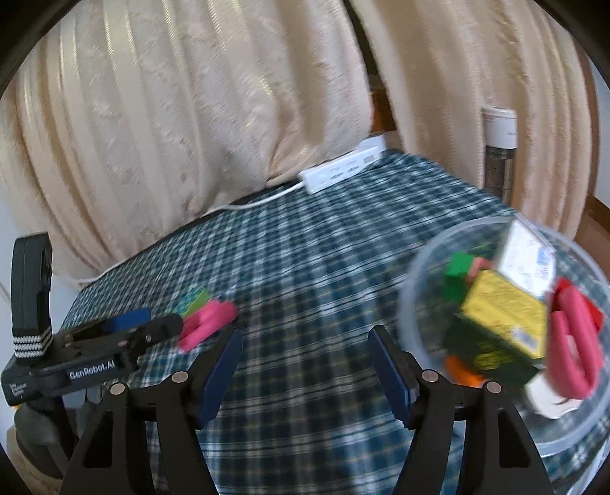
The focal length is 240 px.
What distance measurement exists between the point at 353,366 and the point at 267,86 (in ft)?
1.678

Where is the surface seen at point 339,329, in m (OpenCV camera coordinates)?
(0.028, 0.053, 0.199)

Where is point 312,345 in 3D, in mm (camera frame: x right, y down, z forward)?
(5, 67, 195)

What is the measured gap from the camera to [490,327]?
0.091 metres

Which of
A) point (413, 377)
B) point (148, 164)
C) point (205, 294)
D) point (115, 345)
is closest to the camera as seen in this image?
point (413, 377)

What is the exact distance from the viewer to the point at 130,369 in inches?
4.02

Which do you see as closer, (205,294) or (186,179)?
(205,294)

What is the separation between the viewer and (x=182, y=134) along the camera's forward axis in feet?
1.353

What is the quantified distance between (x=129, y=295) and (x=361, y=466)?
0.509 metres

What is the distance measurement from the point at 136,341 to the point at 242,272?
194 millimetres

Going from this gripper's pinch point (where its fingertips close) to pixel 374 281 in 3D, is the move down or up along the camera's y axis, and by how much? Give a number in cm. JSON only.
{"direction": "up", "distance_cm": 2.4}

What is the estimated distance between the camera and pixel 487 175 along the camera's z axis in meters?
0.434

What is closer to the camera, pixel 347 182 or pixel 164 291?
pixel 164 291

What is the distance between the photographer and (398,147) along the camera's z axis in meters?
0.508

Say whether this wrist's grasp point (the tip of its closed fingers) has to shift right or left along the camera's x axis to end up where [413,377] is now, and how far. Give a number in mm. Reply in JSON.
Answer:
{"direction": "right", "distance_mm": 37}

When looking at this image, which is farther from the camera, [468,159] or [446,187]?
[468,159]

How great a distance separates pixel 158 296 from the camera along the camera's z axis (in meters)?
0.345

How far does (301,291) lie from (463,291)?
159 mm

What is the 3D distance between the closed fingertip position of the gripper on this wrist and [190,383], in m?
0.073

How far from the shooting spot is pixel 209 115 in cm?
34.0

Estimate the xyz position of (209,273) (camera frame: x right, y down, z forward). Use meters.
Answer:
(-0.149, 0.008, 0.341)

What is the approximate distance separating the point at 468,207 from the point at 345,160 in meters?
0.259

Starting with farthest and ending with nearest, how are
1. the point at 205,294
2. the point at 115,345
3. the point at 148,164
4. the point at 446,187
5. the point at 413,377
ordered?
1. the point at 148,164
2. the point at 446,187
3. the point at 205,294
4. the point at 115,345
5. the point at 413,377

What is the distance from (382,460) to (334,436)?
0.124 feet

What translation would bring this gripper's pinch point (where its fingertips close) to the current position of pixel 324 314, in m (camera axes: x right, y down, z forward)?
(0.016, 0.007, 0.088)

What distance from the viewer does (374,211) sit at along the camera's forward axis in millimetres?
323

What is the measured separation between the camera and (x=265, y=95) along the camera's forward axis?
0.377m
